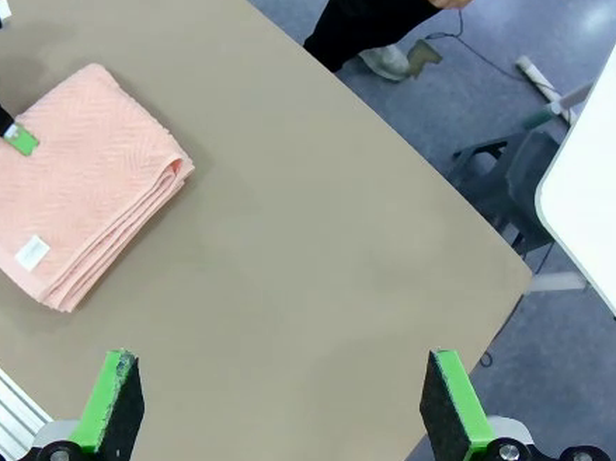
the towel at (82, 188) depth value: 21.7 inches
measured depth of the surface at (278, 198): 26.1 inches
the surface at (515, 25) depth from viewpoint: 78.3 inches
